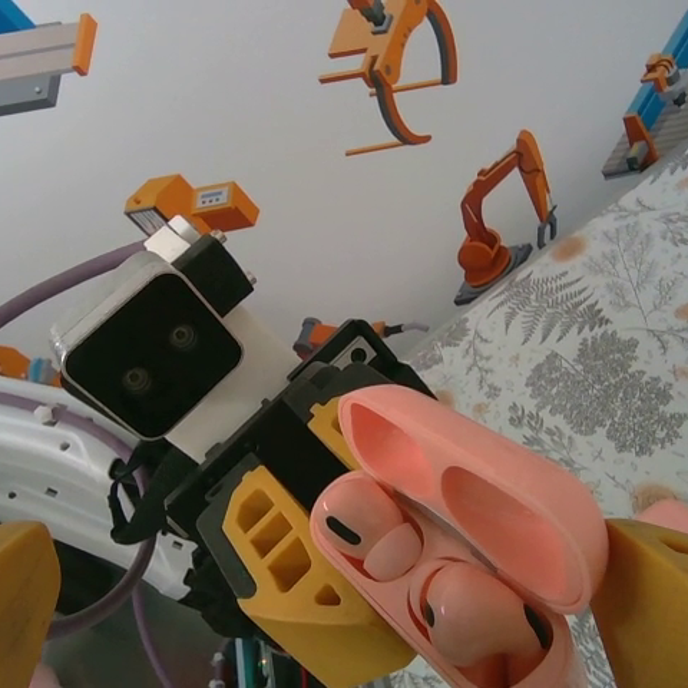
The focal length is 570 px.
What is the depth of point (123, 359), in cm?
15.7
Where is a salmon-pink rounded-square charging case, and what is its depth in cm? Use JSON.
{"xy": [490, 505], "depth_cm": 9.7}
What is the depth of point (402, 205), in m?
0.695
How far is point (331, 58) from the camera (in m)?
0.598
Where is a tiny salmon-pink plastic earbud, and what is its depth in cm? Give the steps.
Location: (360, 519)
Endpoints: (327, 487), (408, 568)
Apparent size = √((408 − 327)² + (568 − 487)²) = 115 px
True size ≈ 2.2 cm
Distance = focal length × true size ÷ apparent size = 570 × 2.2 ÷ 115 = 10.9 cm
